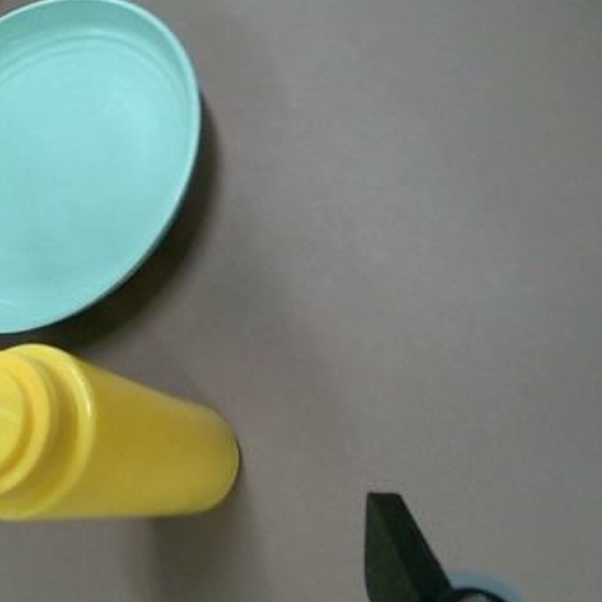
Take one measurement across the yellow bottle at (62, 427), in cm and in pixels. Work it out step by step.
Real size ≈ 4.5 cm
Edges: (60, 352), (65, 517)
Size in the image = sqrt((65 - 60)^2 + (517 - 352)^2) = 165 px
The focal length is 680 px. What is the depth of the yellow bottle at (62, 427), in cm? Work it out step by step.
Depth = focal length * real size / size in the image = 680 * 4.5 / 165 = 18.5 cm
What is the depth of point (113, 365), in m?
0.34
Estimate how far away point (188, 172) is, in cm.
32.4
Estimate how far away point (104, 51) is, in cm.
39.0
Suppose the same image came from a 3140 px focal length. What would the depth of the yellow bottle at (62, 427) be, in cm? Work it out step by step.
Depth = focal length * real size / size in the image = 3140 * 4.5 / 165 = 85.6 cm
